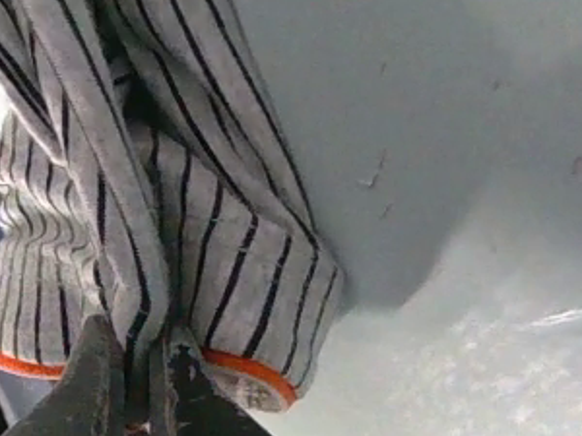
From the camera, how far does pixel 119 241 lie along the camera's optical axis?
13.2 centimetres

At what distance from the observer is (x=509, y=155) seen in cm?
11.2

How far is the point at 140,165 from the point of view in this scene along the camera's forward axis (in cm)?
14.6

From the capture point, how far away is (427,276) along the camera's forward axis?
13.5cm

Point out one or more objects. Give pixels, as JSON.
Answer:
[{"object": "cloth", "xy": [132, 119]}]

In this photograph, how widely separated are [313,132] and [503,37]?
0.049 m

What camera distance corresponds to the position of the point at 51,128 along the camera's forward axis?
0.142 meters

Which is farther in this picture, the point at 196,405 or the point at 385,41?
the point at 385,41

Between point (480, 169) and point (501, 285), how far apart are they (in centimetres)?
1.7

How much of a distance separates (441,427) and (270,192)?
0.050 meters

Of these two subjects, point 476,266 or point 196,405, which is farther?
point 476,266

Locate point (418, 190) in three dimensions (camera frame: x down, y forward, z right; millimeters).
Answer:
(-4, 129, 18)

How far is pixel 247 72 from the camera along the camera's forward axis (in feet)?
0.500

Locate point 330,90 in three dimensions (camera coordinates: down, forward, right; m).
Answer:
(-0.021, 0.139, 0.006)

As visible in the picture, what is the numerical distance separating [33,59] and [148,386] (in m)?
0.064

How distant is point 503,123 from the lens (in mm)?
110

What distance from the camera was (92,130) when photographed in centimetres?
13.1
